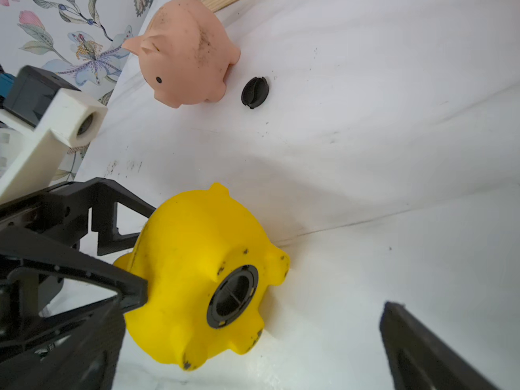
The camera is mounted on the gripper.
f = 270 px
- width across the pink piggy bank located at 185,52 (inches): 4.3
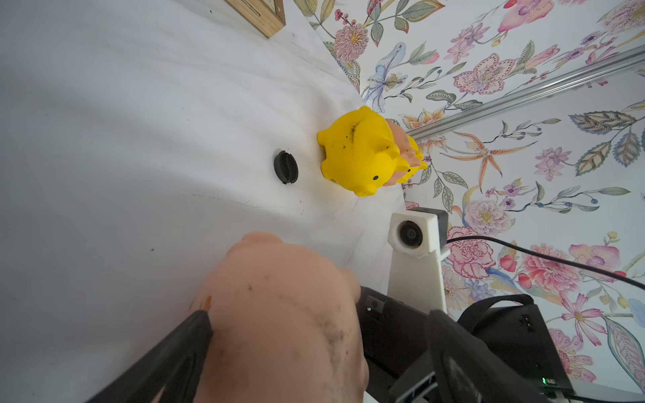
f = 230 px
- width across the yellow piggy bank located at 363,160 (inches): 4.2
